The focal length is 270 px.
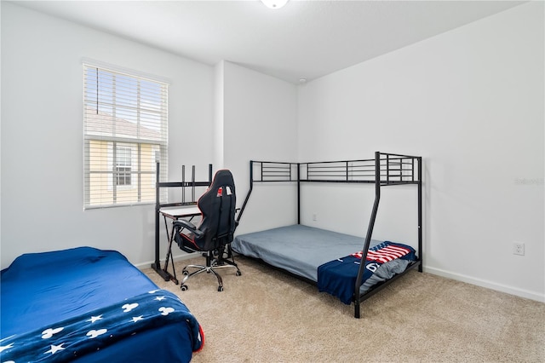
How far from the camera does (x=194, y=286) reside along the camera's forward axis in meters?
2.61

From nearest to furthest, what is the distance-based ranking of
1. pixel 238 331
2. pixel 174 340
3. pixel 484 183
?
pixel 174 340
pixel 238 331
pixel 484 183

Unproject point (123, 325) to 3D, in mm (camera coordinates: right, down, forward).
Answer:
(-700, 676, 1249)

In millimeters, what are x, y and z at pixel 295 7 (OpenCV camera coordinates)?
(204, -1576, 2398)

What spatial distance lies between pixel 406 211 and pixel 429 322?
1.41 meters

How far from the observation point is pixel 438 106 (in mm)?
2855

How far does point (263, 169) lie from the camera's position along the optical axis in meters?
3.99

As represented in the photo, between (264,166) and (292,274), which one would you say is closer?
(292,274)

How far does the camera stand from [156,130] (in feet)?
10.6

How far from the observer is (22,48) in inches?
94.7

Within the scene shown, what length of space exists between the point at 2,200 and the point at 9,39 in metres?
1.42

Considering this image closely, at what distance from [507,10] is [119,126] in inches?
157

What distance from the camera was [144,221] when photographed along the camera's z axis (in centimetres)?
313

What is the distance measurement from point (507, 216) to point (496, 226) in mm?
125

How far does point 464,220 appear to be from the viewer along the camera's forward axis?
270cm

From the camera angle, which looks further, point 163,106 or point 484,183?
point 163,106

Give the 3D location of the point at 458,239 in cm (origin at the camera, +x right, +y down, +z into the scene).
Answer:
(193, 60, 275)

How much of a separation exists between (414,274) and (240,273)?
6.23 ft

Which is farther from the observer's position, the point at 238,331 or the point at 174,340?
the point at 238,331

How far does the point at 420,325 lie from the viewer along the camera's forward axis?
1.94 m

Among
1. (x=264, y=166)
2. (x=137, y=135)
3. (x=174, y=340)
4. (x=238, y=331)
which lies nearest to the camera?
(x=174, y=340)

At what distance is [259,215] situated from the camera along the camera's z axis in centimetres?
392

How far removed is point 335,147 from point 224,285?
2.40 m
